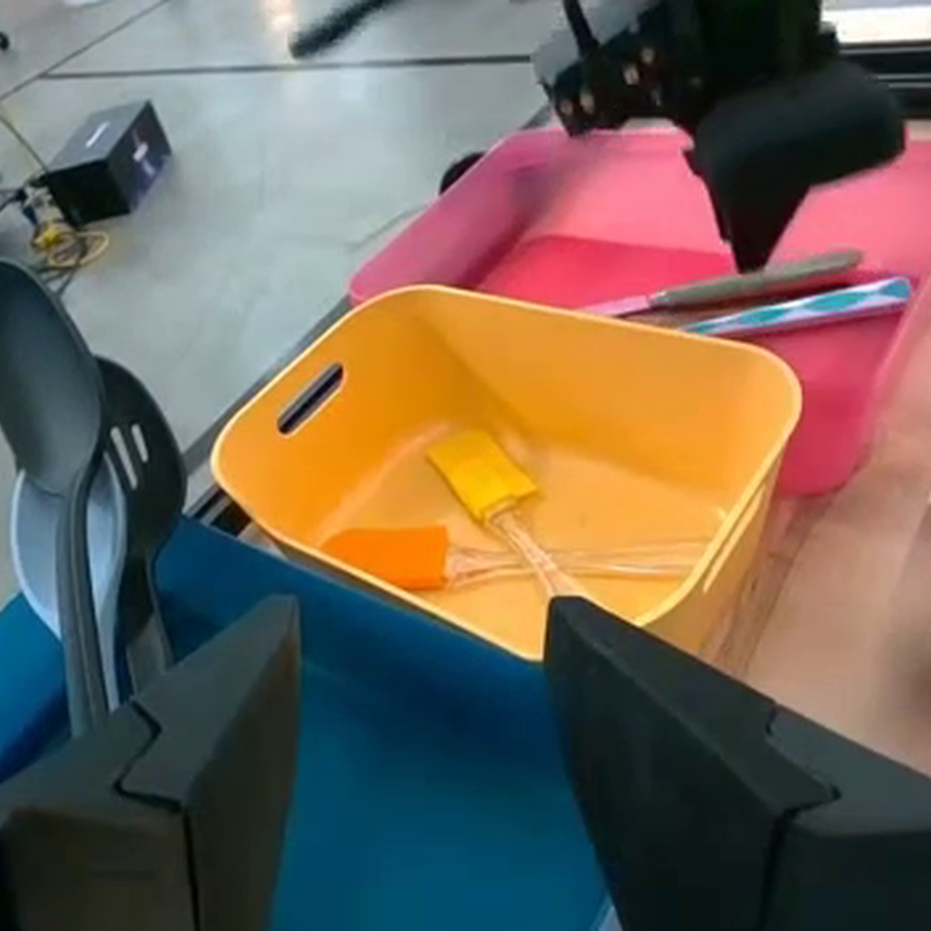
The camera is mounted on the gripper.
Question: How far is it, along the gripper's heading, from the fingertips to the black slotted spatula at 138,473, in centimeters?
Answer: 23.5 cm

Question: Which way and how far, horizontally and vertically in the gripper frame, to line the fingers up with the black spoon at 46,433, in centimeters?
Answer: left 13.1 cm; down 4.2 cm

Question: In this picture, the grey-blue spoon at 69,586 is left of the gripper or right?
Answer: left

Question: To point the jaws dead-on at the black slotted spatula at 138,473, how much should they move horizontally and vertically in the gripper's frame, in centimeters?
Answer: left 9.7 cm; down 6.1 cm

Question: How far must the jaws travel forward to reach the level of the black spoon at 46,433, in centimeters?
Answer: 22.9 cm

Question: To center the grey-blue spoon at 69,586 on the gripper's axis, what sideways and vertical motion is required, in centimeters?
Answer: left 11.4 cm; down 8.9 cm

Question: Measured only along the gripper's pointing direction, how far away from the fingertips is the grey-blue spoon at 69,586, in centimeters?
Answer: 18.7 cm

